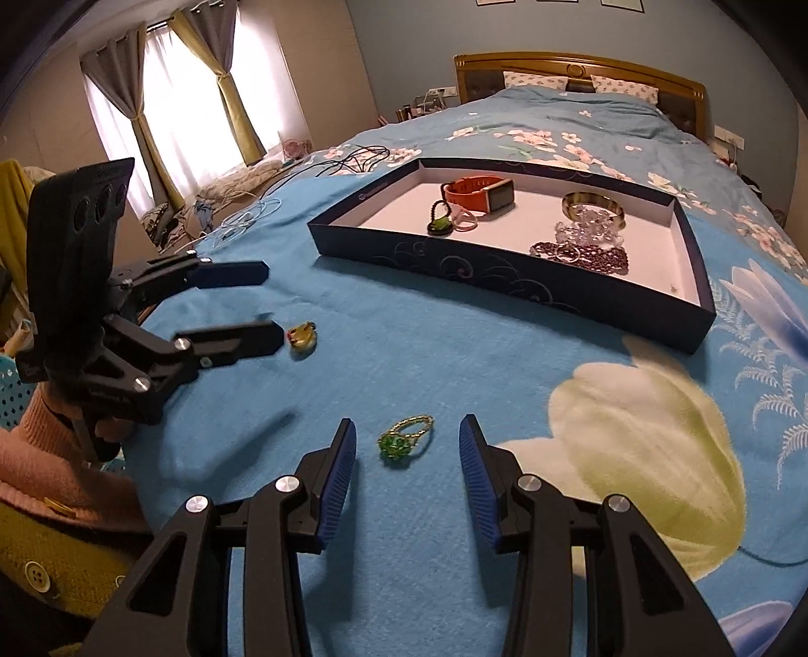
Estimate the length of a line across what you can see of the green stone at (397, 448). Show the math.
Real size ≈ 1.4 cm
Endpoints: (378, 440), (409, 453)
Apparent size = √((409 − 378)² + (453 − 440)²) = 34 px
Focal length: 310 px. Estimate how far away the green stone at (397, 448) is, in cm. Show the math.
Depth = focal length × real size / apparent size = 310 × 1.4 / 34 = 12.8 cm
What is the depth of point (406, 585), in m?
0.091
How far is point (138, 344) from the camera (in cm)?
9.7
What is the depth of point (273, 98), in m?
1.792
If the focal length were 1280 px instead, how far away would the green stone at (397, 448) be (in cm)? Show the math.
Depth = focal length × real size / apparent size = 1280 × 1.4 / 34 = 52.7 cm
